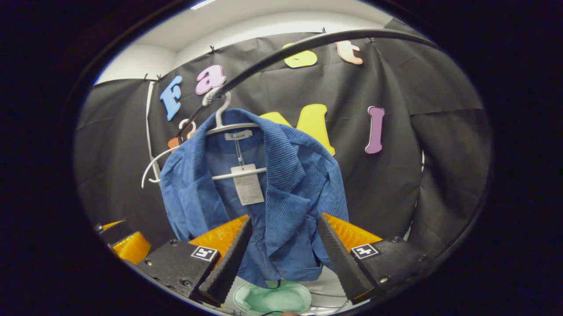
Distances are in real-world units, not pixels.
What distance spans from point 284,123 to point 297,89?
220 mm

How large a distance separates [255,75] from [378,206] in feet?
3.842

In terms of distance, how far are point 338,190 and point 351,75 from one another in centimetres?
75.9

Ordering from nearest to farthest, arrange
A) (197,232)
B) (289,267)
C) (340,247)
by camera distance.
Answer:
1. (340,247)
2. (197,232)
3. (289,267)

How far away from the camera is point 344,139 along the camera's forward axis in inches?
25.82

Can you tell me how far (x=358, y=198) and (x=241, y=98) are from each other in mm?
908

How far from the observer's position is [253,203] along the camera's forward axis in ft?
0.891

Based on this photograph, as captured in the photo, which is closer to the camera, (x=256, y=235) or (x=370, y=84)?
(x=256, y=235)

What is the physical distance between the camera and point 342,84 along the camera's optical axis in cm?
60.0

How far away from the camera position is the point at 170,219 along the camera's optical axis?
0.750ft

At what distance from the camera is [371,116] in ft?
2.046

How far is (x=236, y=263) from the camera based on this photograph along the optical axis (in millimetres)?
76

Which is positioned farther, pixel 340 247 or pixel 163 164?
pixel 163 164

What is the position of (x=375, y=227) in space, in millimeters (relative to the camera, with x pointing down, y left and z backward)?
(546, -679, -757)

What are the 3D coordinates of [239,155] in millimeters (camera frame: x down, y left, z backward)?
(-12, 79, -247)

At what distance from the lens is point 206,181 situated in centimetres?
21.8

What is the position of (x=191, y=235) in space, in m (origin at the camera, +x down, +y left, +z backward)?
(0.182, 0.197, -0.216)

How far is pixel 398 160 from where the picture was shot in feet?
2.189

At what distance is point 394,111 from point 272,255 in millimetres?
1009

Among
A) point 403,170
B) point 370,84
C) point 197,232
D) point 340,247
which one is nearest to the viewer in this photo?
point 340,247

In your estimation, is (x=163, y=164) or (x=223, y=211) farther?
(x=163, y=164)

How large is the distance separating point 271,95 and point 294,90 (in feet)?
0.397

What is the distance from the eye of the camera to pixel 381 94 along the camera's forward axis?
59.4 cm
